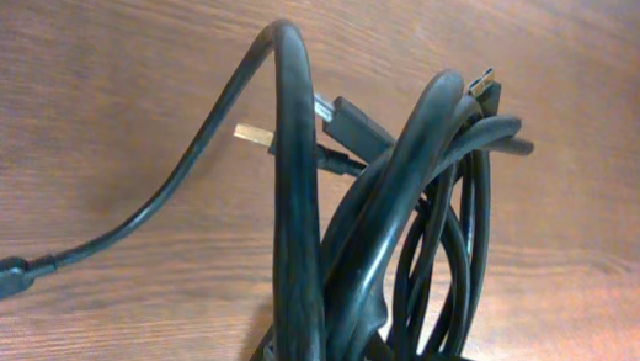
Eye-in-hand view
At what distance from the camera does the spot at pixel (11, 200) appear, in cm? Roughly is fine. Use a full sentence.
The range from the camera to the spot at pixel (11, 200) is 20 cm.

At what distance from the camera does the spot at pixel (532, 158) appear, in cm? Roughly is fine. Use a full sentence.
The range from the camera to the spot at pixel (532, 158) is 41 cm.

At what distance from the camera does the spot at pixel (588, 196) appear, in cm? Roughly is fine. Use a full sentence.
The range from the camera to the spot at pixel (588, 196) is 46 cm.

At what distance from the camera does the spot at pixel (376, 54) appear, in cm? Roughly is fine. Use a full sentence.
The range from the camera to the spot at pixel (376, 54) is 33 cm.

